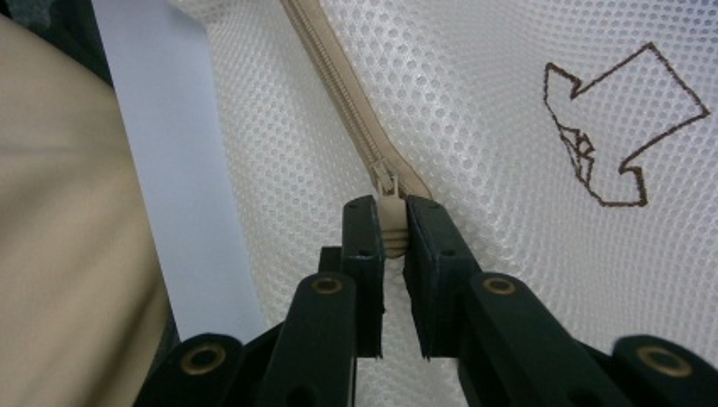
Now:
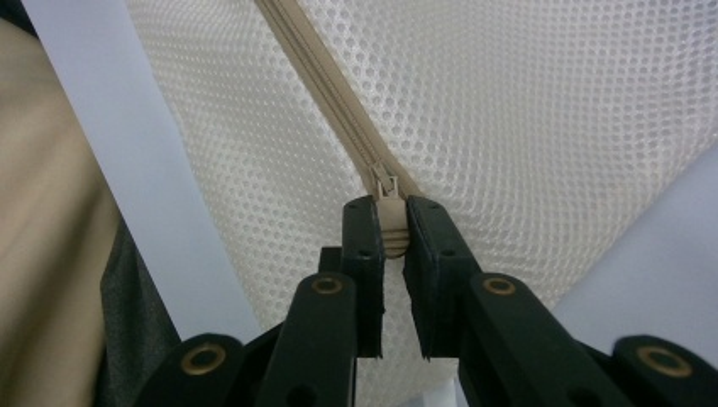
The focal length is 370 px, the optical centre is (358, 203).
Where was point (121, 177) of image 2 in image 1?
[189, 312]
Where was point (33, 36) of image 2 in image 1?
[108, 86]
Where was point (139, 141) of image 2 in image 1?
[214, 273]
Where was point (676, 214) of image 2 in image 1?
out of view
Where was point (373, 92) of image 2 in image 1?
hidden
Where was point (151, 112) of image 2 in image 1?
[231, 241]
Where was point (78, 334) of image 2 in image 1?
out of view
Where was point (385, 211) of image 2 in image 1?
moved
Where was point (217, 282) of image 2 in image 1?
out of view
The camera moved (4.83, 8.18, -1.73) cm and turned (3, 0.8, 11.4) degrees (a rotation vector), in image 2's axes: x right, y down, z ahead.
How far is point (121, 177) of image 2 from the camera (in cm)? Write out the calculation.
Same point in image 1: (189, 312)
Lens distortion: small
Corrected for the turn = (189, 312) rotated by (-3, -0.8, -11.4) degrees = (207, 367)
Disparity in y = 367 - 177 = 190 px
Pixels from centre = 367 - 203 = 164 px
Depth = (focal length * move down - pixels from centre * move ahead) / disparity = (370 * 8.18 - 164 * (-1.73)) / 190 = (3026.6 - (-283.72)) / 190 = 3310.32 / 190 = 17.4 cm
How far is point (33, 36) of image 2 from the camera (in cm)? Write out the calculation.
Same point in image 1: (108, 86)
Lens distortion: small
Corrected for the turn = (108, 86) rotated by (-3, -0.8, -11.4) degrees = (87, 158)
Disparity in y = 158 - 36 = 122 px
Pixels from centre = 158 - 203 = -45 px
Depth = (focal length * move down - pixels from centre * move ahead) / disparity = (370 * 8.18 - (-45) * (-1.73)) / 122 = (3026.6 - 77.85) / 122 = 2948.75 / 122 = 24.2 cm
